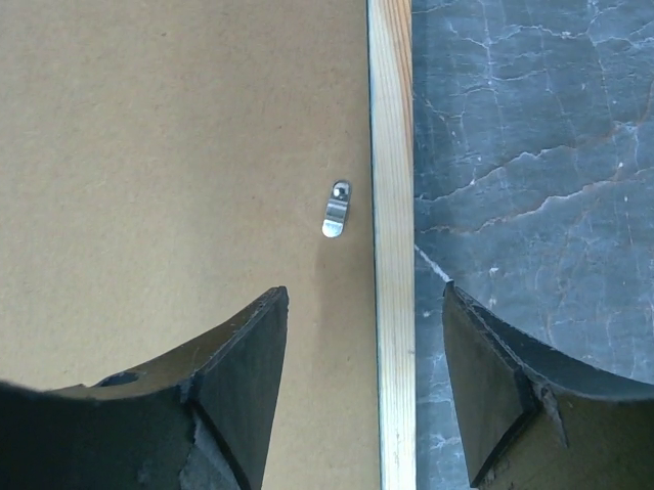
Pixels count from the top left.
The Euclidean distance from the gripper fingertips to the small metal clip is 5 centimeters.
